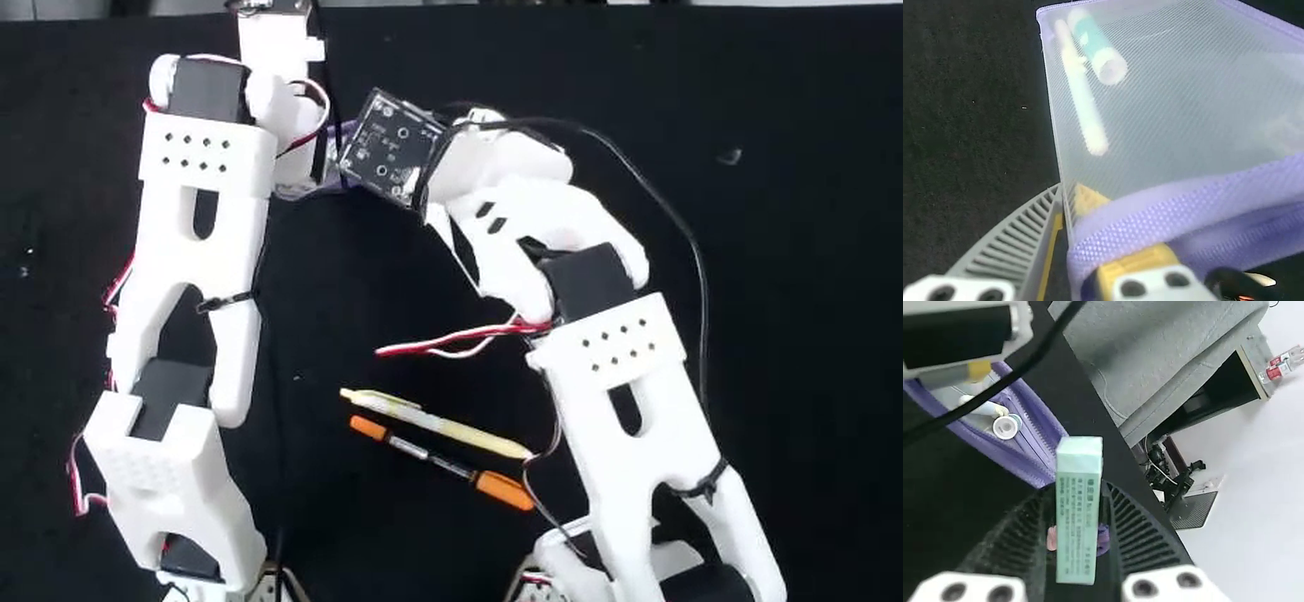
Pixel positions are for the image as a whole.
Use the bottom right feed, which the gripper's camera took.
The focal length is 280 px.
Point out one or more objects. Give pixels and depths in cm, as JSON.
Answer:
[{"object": "pale green eraser", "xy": [1079, 508], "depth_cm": 12.2}]

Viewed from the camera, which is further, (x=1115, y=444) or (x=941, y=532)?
(x=1115, y=444)

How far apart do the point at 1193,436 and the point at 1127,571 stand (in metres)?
1.84

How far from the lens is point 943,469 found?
0.27m

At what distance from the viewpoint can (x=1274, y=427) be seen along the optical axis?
1520 millimetres

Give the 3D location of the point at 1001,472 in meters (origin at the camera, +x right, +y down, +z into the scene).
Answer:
(-0.105, 0.027, 0.304)

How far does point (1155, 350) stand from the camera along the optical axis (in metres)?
0.55

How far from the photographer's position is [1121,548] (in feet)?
0.31

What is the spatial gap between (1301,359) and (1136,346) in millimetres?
1358

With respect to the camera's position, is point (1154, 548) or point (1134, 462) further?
point (1134, 462)

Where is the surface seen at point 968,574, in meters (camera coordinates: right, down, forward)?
(-0.036, 0.034, 0.077)

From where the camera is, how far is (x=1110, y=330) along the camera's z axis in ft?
1.74

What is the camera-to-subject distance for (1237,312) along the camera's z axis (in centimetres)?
47.3

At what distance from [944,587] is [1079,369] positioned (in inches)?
15.89

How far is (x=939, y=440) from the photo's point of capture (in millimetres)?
275

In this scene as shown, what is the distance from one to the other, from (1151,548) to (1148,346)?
514 millimetres

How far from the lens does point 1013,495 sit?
304mm

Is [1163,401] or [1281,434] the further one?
[1281,434]
